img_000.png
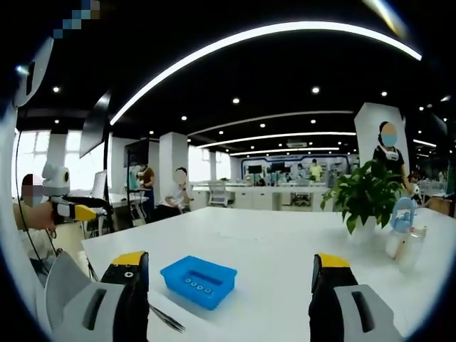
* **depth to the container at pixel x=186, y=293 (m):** 0.27
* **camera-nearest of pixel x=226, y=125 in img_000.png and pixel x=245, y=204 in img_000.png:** pixel x=245, y=204 in img_000.png
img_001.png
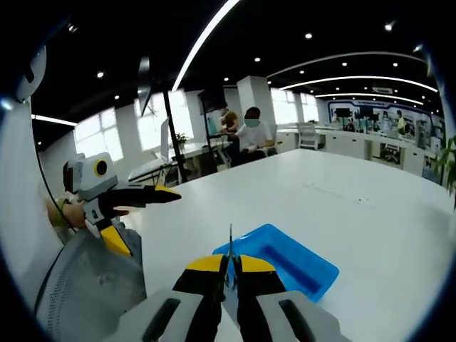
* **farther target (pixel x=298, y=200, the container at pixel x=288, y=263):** pixel x=298, y=200
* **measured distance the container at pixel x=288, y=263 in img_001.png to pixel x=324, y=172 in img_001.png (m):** 0.53
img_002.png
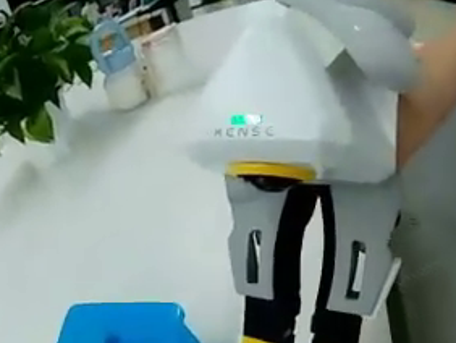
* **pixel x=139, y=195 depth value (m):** 0.46
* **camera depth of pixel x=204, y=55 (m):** 0.91
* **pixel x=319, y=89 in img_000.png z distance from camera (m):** 2.08
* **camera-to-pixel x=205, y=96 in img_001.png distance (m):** 1.73
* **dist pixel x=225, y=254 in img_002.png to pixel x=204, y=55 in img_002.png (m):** 0.71
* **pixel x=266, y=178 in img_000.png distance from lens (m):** 4.95
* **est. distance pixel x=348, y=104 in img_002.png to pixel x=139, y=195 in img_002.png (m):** 0.40
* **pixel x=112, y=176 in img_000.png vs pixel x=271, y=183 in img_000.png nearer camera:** pixel x=112, y=176 in img_000.png
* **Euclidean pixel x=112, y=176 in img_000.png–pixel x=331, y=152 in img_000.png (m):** 6.95
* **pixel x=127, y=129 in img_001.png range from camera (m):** 3.23
